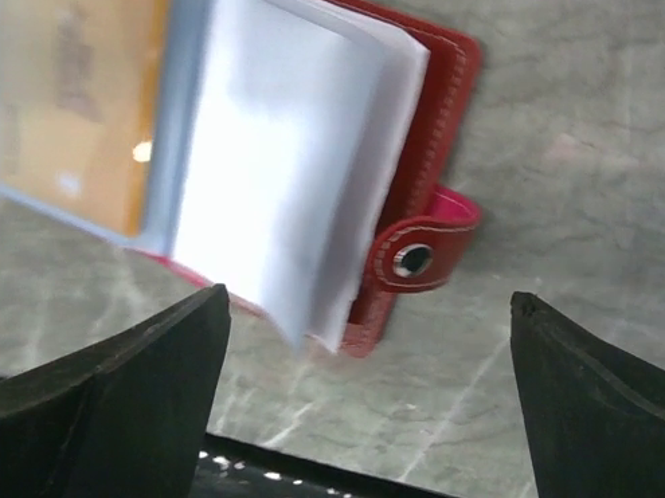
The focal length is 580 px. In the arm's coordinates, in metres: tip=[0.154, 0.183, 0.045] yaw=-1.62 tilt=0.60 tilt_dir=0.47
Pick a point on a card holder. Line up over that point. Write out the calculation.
Card holder: pixel (399, 222)
Spot straight below the gripper: (380, 284)
Offset right in the image ≈ 0.005 m
Offset up in the image ≈ 0.017 m
Image right, in the arm's axes = (cos(yaw), sin(yaw)) = (cos(-1.62), sin(-1.62)) = (-0.049, -0.999)
Image up, in the arm's axes = (-sin(yaw), cos(yaw)) = (0.999, -0.049)
Move = offset right * image right + offset up * image up = 0.005 * (-0.049, -0.999) + 0.017 * (0.999, -0.049) = (0.017, -0.006) m
Target = tip + move = (0.154, 0.183) + (0.017, -0.006) = (0.171, 0.177) m
Distance to move = sqrt(0.017^2 + (-0.006)^2) = 0.018 m
Lined up already (within 0.02 m)? 0.018 < 0.02, so yes
